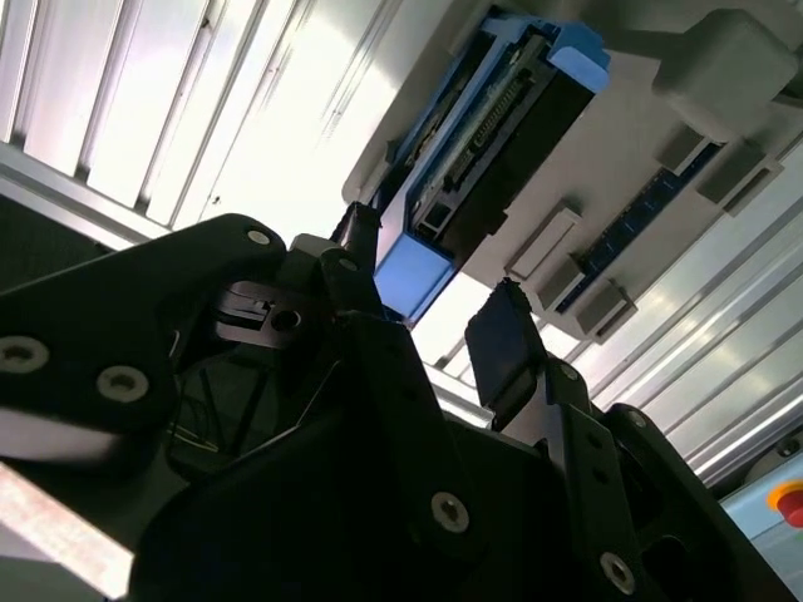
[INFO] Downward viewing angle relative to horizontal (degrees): 59 deg
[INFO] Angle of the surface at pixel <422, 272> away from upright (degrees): 89 deg
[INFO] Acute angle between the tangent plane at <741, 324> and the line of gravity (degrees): 90 deg
